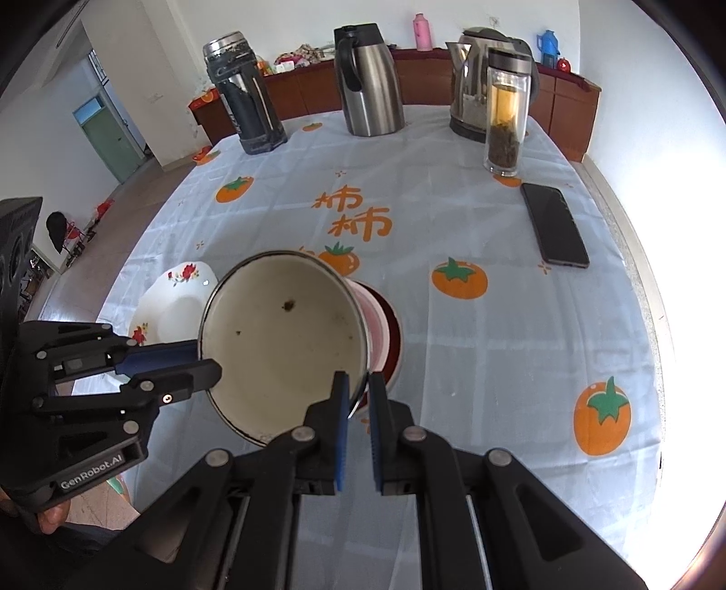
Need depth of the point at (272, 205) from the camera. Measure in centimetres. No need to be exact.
44
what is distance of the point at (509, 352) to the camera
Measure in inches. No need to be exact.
10
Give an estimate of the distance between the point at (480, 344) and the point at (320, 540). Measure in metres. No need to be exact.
0.24
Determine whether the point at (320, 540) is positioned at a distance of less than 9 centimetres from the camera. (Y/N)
N
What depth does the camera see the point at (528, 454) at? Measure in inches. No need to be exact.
8
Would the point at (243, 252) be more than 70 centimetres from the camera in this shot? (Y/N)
N
